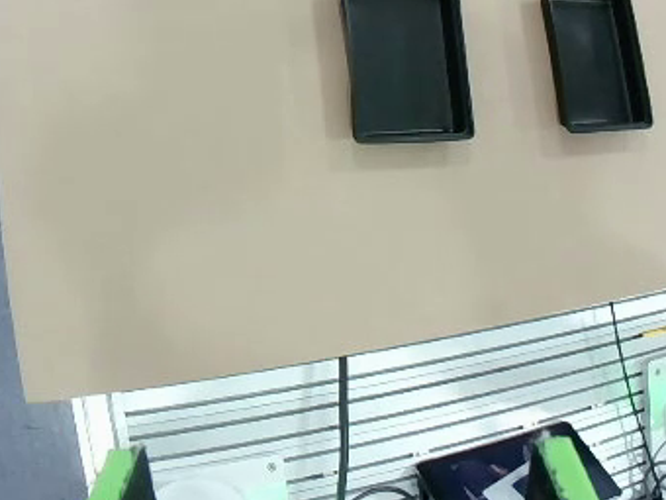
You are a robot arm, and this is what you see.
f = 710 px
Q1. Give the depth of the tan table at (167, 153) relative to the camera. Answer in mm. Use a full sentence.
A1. Relative to the camera, the tan table at (167, 153) sits at a depth of 677 mm.

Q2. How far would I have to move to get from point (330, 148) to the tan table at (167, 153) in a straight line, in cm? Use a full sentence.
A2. In the real scene, point (330, 148) and the tan table at (167, 153) are separated by 16.8 cm, point to point.

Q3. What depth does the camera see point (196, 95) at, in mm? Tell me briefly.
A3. Point (196, 95) is at a depth of 685 mm.

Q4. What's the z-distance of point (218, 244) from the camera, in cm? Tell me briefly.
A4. From the lens, point (218, 244) is about 69.2 cm away.

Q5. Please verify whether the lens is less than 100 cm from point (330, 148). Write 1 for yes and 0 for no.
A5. 1

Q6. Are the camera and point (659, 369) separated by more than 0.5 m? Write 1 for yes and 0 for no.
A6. 1

